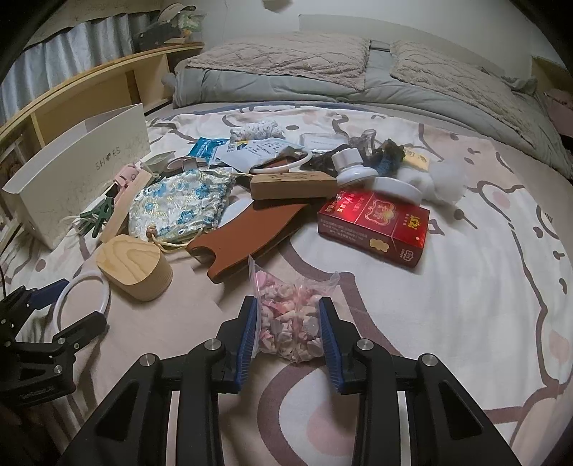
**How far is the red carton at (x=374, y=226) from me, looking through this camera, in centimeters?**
15.6

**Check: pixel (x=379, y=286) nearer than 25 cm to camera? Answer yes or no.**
Yes

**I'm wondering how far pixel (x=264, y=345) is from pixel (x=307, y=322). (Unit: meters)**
0.027

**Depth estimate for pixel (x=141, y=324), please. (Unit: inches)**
5.0

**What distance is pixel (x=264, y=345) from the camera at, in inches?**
4.4

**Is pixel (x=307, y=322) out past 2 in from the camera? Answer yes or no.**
Yes

